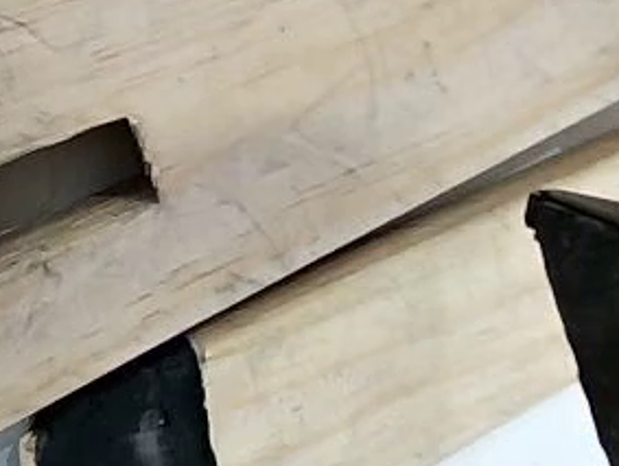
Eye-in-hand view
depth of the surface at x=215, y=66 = 10.2 cm
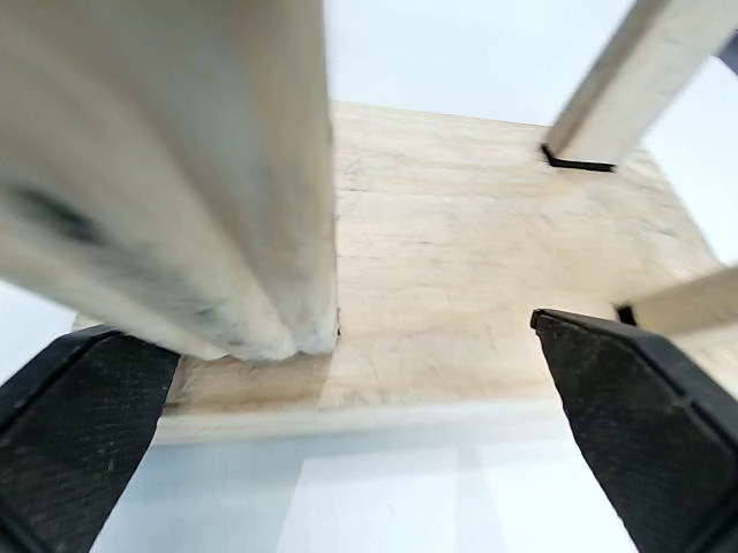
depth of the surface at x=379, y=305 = 10.5 cm
